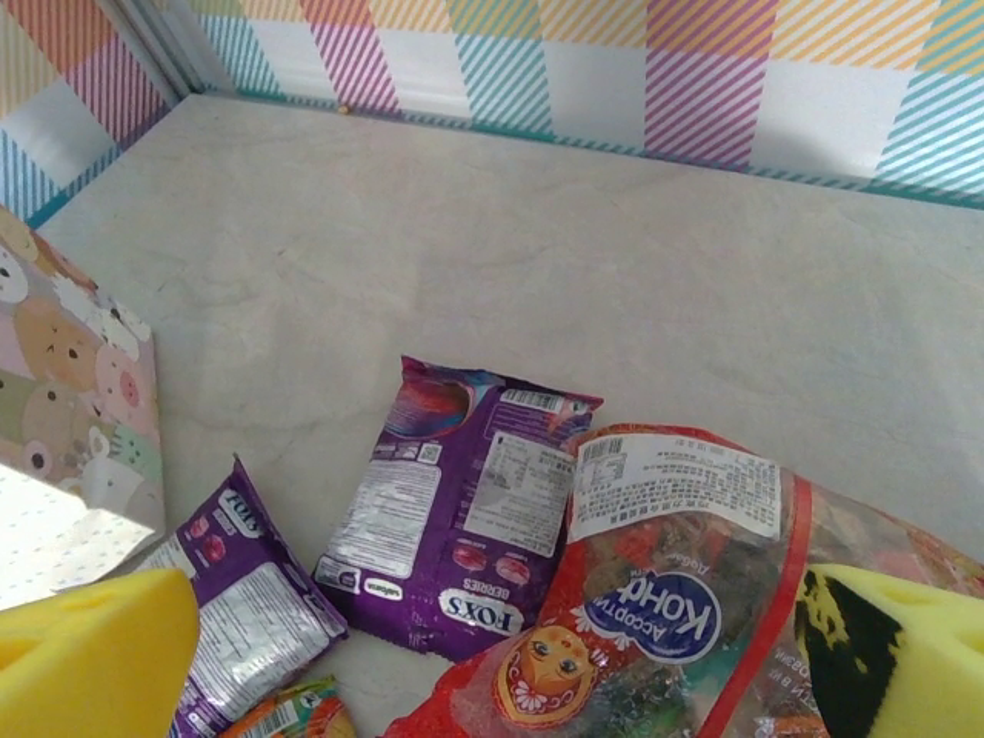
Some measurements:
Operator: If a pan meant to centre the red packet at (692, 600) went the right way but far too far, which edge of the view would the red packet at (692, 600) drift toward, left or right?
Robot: left
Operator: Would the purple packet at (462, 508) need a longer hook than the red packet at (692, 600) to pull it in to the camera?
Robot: yes
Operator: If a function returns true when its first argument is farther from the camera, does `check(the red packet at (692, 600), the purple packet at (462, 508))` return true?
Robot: no
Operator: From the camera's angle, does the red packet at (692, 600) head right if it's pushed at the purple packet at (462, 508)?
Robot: no
